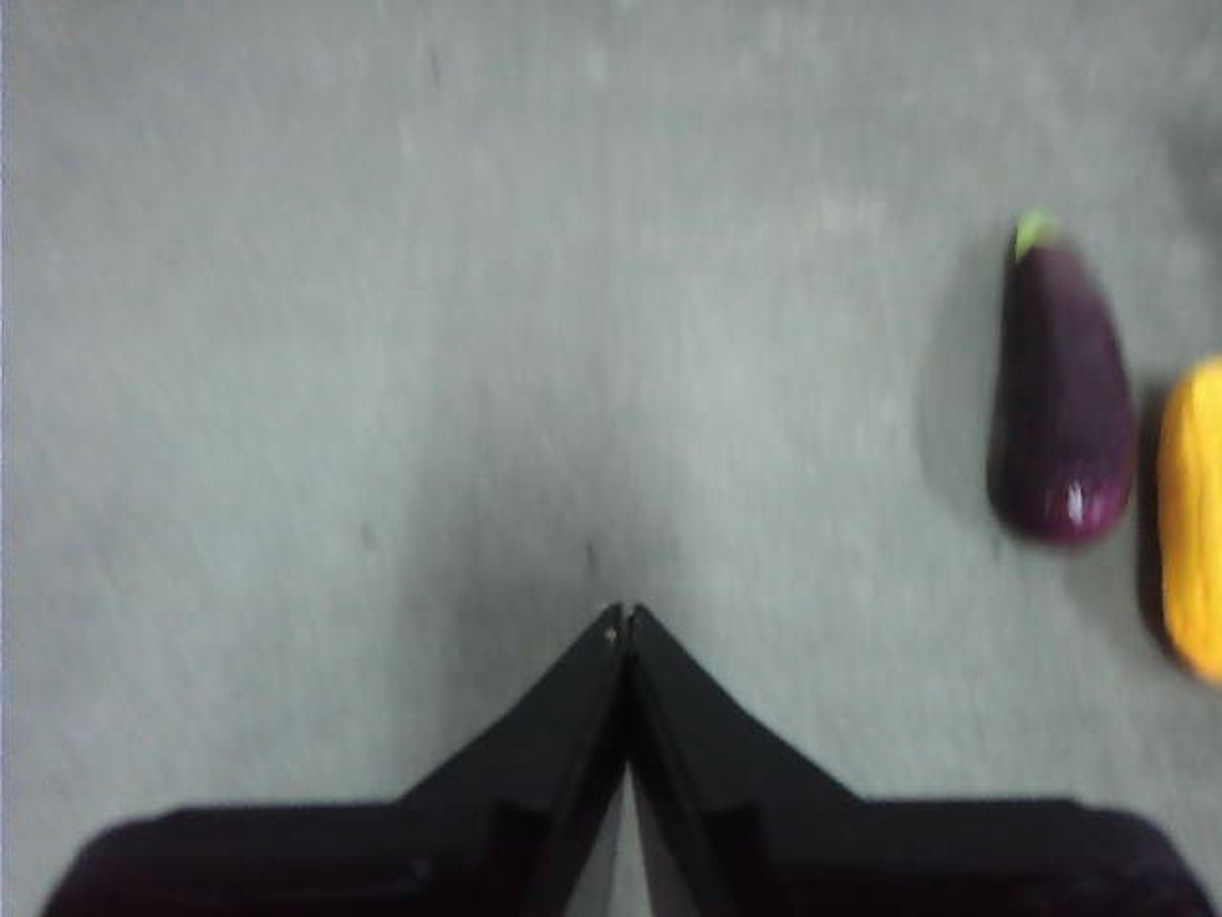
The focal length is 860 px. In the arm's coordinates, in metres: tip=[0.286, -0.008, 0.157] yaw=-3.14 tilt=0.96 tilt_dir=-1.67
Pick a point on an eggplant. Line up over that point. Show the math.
Eggplant: pixel (1060, 392)
Going straight down, the gripper lands at: (557, 832)
Gap right in the image ~ 0.181 m
Gap up in the image ~ 0.153 m
Image right, in the arm's axes = (cos(yaw), sin(yaw)) = (cos(-3.14), sin(-3.14)) = (-1.000, -0.002)
Image up, in the arm's axes = (-sin(yaw), cos(yaw)) = (0.002, -1.000)
Move = gap right * image right + gap up * image up = 0.181 * (-1.000, -0.002) + 0.153 * (0.002, -1.000) = (-0.181, -0.153) m
New position = tip + move = (0.286, -0.008) + (-0.181, -0.153) = (0.105, -0.161) m
Length of the move = sqrt((-0.181)**2 + (-0.153)**2) = 0.237 m
Lined up to begin with (within 0.02 m)? 0.237 >= 0.02, so no
